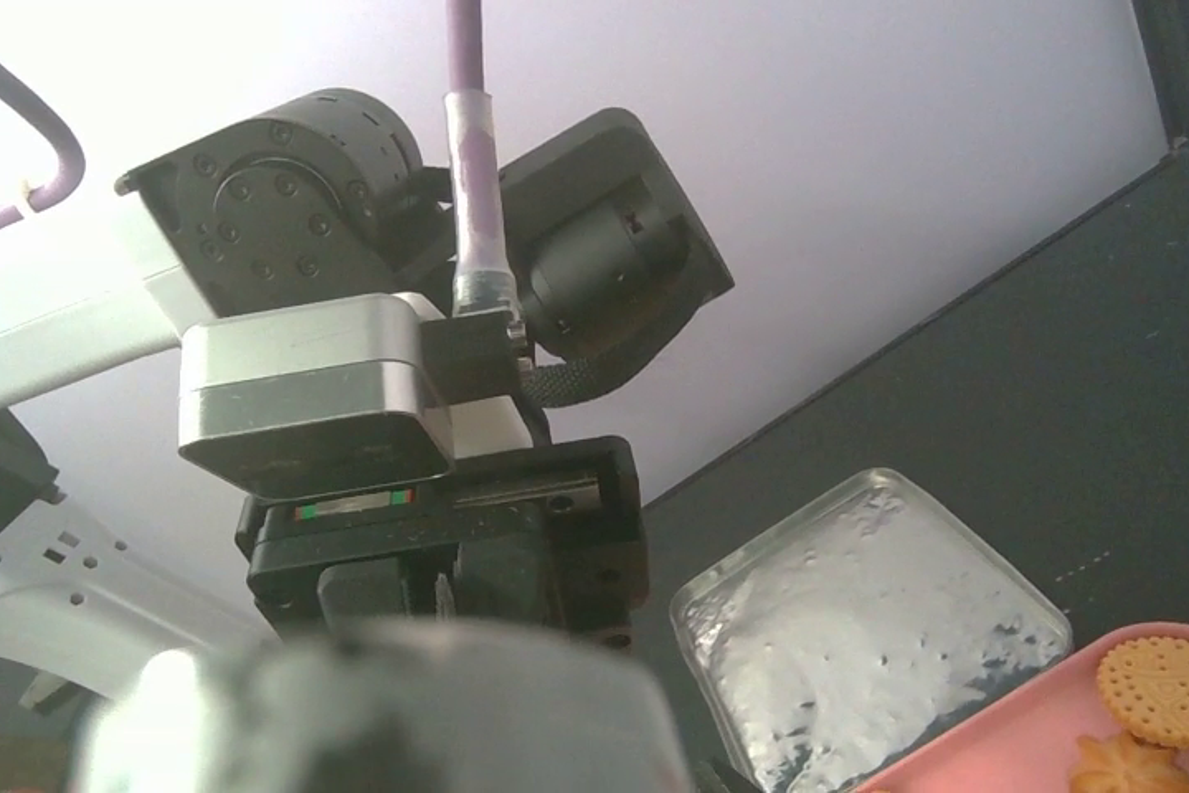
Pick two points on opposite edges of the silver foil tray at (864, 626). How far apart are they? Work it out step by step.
True span ≈ 18.8 cm
Opposite edges: (716, 717), (990, 547)
Span in the image = √((990 - 716)² + (717 - 547)²) = 322 px
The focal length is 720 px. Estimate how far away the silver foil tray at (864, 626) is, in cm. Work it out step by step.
Distance from the camera = focal length × true span / span in the image = 720 × 18.8 / 322 = 42.0 cm
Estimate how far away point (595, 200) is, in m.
0.209
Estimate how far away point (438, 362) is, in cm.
12.6
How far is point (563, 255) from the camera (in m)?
0.209
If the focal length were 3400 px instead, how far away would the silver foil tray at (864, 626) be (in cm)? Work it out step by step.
Distance from the camera = focal length × true span / span in the image = 3400 × 18.8 / 322 = 198.5 cm
